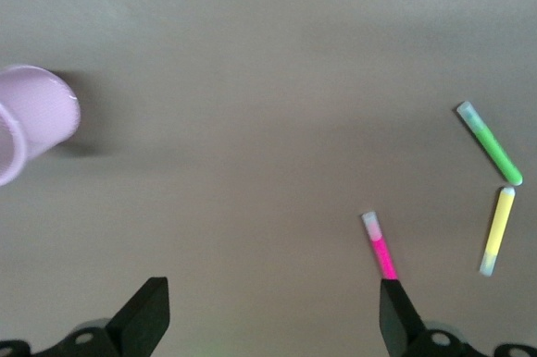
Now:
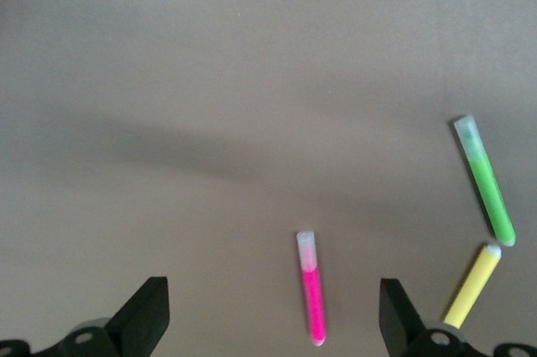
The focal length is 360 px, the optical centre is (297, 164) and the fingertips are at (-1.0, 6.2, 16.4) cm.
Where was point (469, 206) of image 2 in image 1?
[483, 164]
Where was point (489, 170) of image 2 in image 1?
[490, 136]
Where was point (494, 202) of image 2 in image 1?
[501, 157]
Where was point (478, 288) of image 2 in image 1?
[504, 221]
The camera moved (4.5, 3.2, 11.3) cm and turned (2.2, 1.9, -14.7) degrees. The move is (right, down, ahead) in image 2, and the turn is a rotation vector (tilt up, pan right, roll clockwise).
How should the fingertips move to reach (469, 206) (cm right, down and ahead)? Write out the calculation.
Same point in image 1: (483, 164)
Lens distortion: small, but the point shifts too little to triangulate reliably
Depth ≈ 31.9 cm
Right of the camera ≈ 15.4 cm
Down from the camera ≈ 3.7 cm
Offset = (right, down, depth) - fingertips = (15.4, 3.7, 31.9) - (-1.0, 6.2, 16.4) = (16.4, -2.5, 15.5) cm
Would closing now pinch that exact spot? no
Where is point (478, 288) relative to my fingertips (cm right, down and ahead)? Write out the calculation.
Same point in image 1: (504, 221)
Lens distortion: small, but the point shifts too little to triangulate reliably
Depth ≈ 34.2 cm
Right of the camera ≈ 17.4 cm
Down from the camera ≈ 11.9 cm
Offset = (right, down, depth) - fingertips = (17.4, 11.9, 34.2) - (-1.0, 6.2, 16.4) = (18.4, 5.7, 17.8) cm
Would closing now pinch that exact spot? no
